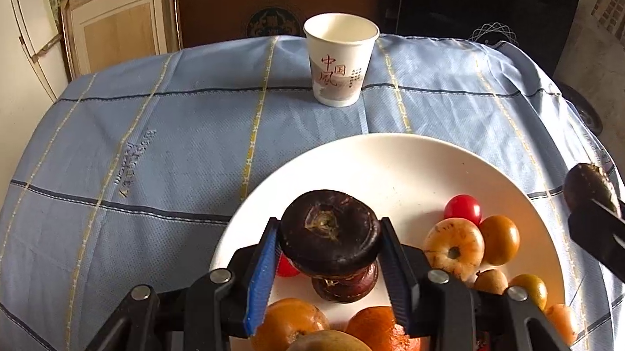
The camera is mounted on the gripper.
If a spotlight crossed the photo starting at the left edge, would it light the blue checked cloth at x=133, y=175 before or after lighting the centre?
Before
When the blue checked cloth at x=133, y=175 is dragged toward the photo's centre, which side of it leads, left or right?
Right
